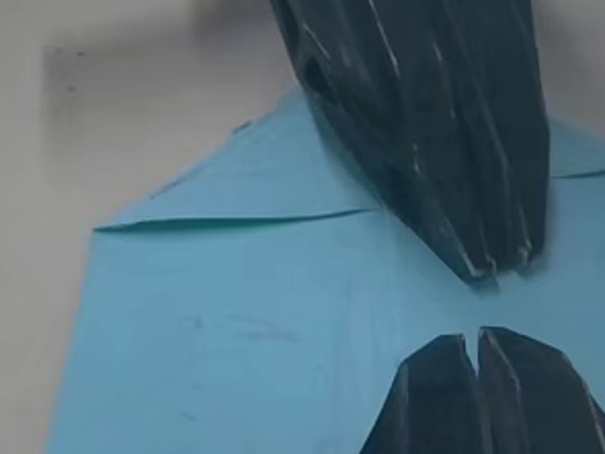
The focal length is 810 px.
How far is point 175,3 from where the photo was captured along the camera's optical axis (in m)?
0.164

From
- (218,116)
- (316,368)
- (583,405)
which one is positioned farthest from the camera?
(218,116)

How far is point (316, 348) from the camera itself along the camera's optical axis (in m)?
0.107

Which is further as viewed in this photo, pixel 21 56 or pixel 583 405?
pixel 21 56

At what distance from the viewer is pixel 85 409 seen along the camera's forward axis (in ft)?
0.350

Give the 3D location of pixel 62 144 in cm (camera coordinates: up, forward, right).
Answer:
(1.4, 14.3, -4.0)

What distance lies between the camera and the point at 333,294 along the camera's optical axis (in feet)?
0.367

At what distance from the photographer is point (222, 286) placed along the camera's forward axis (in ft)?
0.379

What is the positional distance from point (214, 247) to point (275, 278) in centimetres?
1.2

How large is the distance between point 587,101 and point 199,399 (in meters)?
0.082

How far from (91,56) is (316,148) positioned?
0.052 meters

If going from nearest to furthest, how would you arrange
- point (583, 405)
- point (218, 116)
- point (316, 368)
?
1. point (583, 405)
2. point (316, 368)
3. point (218, 116)

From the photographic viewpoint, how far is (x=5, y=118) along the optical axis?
0.149m

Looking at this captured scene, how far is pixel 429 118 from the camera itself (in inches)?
4.21

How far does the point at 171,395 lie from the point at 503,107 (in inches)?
2.28

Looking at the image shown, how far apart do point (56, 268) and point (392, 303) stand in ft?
0.169

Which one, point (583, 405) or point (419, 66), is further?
point (419, 66)

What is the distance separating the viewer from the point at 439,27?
0.107m

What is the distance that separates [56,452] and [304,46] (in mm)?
62

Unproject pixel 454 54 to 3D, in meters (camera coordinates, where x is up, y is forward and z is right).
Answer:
(0.023, 0.107, 0.020)

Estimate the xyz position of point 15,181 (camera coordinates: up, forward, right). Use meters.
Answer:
(0.007, 0.139, -0.046)

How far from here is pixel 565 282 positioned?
0.109 metres

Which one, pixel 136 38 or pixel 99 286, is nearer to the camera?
pixel 99 286
